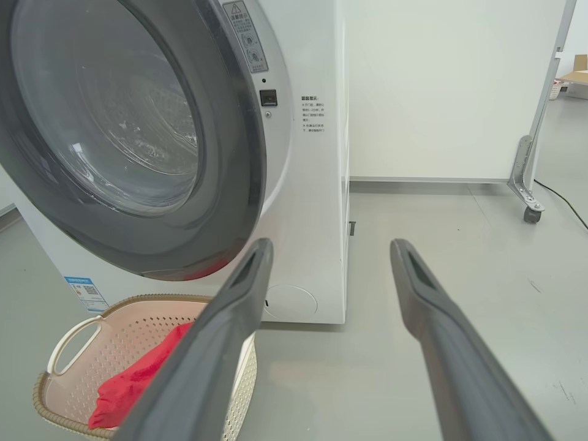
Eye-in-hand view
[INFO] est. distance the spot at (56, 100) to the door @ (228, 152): 33.9 centimetres
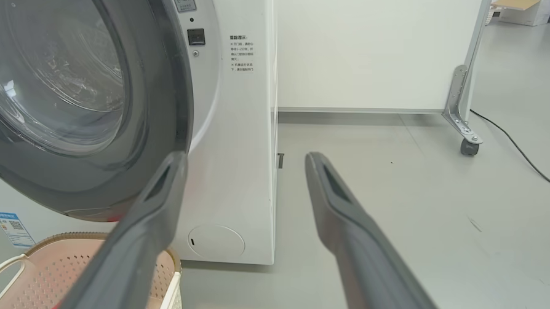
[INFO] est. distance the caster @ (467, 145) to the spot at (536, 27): 236.4 centimetres
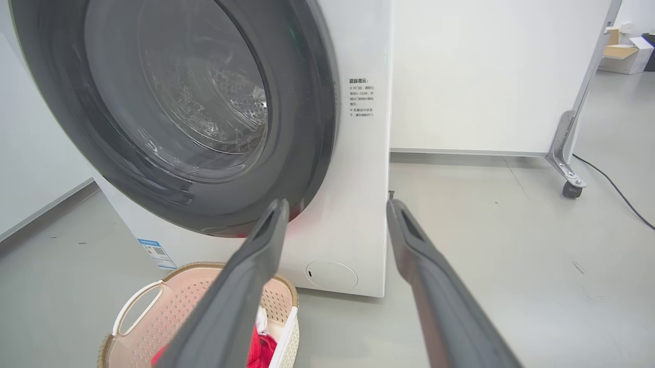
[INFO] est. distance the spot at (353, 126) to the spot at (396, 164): 76.4 centimetres
